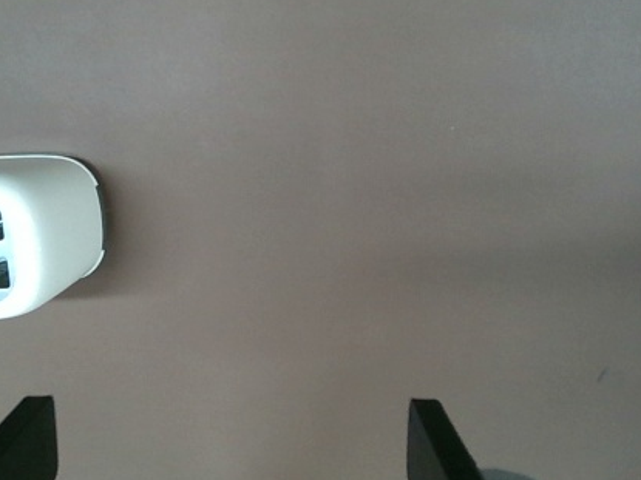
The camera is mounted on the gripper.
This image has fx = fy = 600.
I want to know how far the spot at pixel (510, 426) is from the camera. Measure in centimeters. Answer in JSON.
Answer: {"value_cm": 69.2}
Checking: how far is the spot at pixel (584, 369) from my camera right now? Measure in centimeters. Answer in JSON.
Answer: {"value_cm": 67.9}
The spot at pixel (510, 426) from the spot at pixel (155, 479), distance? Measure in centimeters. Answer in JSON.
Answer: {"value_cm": 40.9}
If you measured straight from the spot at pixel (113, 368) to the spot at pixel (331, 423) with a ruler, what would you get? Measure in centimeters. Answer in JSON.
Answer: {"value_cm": 25.4}
